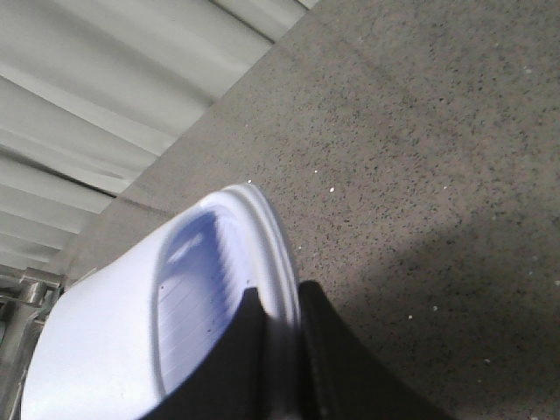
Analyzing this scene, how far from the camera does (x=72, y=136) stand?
81.4 centimetres

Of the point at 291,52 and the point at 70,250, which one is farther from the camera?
the point at 70,250

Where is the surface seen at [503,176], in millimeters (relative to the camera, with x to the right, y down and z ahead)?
(136, -15, 267)

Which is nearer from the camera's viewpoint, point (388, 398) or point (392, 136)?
point (388, 398)

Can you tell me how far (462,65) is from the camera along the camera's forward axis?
1.076ft

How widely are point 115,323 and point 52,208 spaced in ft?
3.568

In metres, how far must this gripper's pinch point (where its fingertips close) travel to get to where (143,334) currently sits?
0.052

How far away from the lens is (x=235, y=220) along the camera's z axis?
13.5 cm

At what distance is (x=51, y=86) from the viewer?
0.699 meters

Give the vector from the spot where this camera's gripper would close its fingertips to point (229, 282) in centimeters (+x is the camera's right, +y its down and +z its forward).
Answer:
(-2.1, -0.1, 4.5)

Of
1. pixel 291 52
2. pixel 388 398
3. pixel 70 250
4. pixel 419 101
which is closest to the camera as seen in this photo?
pixel 388 398

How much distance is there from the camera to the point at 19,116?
76.5 cm

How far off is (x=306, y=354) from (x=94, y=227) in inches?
44.10

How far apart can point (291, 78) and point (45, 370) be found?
17.64 inches

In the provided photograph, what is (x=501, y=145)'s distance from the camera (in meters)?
0.276

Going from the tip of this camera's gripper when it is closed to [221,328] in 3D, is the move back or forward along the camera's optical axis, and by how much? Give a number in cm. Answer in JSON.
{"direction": "forward", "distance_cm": 4.2}

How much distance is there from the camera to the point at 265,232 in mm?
114

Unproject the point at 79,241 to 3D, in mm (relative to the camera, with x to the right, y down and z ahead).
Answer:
(-552, 111, 1167)

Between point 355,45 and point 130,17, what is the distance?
0.354 metres

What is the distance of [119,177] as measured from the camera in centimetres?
94.9

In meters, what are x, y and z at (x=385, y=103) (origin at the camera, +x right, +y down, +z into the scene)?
(0.091, -0.086, 0.381)

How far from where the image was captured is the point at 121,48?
68.0cm

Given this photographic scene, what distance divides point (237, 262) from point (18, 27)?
2.129 feet

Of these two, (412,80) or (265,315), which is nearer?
(265,315)

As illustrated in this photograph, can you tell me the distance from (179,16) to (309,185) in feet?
1.124

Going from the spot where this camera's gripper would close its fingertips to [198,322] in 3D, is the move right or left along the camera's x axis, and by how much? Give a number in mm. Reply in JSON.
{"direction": "left", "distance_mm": 33}

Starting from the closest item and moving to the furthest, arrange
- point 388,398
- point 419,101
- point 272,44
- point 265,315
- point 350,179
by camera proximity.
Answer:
point 388,398, point 265,315, point 419,101, point 350,179, point 272,44
